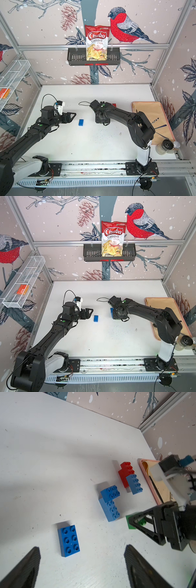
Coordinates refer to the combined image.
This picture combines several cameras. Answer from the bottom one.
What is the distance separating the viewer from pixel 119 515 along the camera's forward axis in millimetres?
313

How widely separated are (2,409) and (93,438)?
0.278 metres

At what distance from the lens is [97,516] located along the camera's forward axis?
29.6cm

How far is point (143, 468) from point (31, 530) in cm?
51.0

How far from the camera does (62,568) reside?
0.200 metres

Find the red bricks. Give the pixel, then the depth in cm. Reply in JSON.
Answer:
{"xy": [126, 471], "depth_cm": 40.9}

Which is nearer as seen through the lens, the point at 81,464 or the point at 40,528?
the point at 40,528

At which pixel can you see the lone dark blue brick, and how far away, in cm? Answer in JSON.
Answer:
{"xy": [68, 540], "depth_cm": 20.6}

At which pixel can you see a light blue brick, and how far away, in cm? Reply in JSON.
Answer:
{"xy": [111, 510], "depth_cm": 29.9}

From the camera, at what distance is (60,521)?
228 millimetres

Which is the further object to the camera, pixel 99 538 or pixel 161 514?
pixel 99 538

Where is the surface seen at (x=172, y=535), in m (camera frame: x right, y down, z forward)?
(0.121, 0.071, 0.207)

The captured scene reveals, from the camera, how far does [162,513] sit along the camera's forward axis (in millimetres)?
218

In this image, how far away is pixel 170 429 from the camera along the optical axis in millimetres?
717

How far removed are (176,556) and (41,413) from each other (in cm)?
64.6

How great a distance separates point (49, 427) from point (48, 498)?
0.672 ft

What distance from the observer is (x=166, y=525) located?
211mm

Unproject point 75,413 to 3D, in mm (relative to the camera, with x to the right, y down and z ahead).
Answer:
(-87, -276, 409)

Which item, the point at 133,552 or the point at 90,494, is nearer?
the point at 133,552

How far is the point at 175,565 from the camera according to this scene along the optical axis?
432mm
